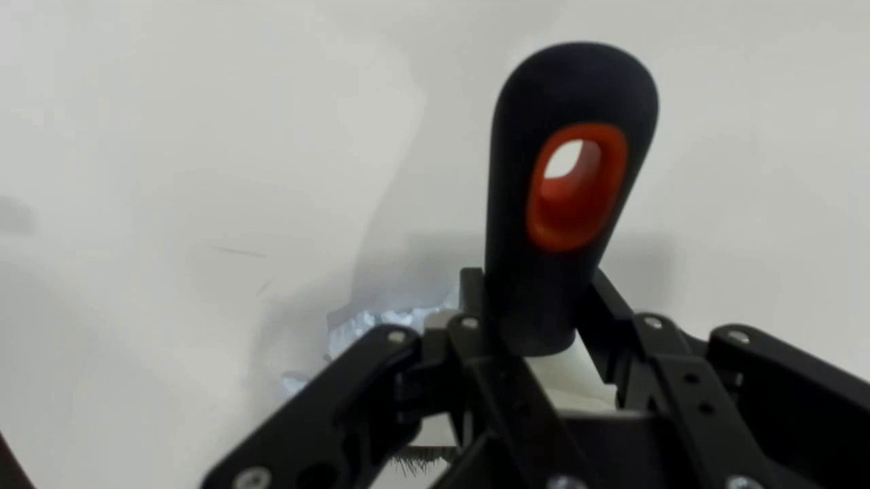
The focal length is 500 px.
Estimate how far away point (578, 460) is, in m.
0.07
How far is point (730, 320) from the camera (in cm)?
31.0
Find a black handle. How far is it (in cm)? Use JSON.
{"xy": [578, 92], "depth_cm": 10.0}
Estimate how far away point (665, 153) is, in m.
0.28
